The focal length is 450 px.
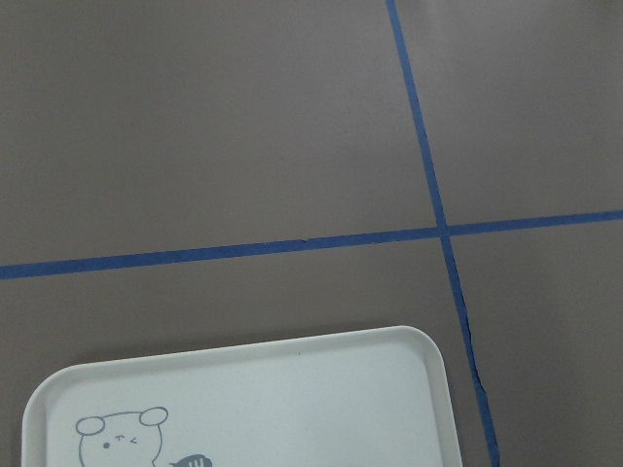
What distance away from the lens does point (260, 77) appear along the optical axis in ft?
1.37

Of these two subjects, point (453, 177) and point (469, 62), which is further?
point (469, 62)

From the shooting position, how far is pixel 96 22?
1.291ft

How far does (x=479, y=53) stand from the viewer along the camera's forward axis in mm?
491

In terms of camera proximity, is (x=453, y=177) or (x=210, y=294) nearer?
(x=210, y=294)

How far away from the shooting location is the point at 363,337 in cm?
37.2

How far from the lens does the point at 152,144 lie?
0.38m

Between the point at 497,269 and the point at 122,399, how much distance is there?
0.34 m

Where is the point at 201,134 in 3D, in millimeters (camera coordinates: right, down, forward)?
(-95, -87, 389)

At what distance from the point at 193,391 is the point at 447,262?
0.797ft

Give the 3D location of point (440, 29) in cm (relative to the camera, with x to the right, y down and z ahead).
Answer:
(13.8, -22.3, 48.8)

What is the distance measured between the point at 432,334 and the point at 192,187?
239mm

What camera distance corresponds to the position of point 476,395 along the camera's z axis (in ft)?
1.26

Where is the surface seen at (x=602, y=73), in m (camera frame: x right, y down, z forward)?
(0.342, -0.192, 0.531)

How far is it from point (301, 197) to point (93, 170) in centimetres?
16.9

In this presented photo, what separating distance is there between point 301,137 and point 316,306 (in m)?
0.15

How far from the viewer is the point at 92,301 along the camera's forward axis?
334 mm

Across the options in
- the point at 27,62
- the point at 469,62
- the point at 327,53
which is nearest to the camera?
the point at 27,62

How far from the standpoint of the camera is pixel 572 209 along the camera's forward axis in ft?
1.52

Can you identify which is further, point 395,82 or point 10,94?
point 395,82

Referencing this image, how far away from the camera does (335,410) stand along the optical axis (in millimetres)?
354

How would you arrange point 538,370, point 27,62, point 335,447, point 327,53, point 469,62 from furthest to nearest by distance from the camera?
1. point 469,62
2. point 327,53
3. point 538,370
4. point 27,62
5. point 335,447
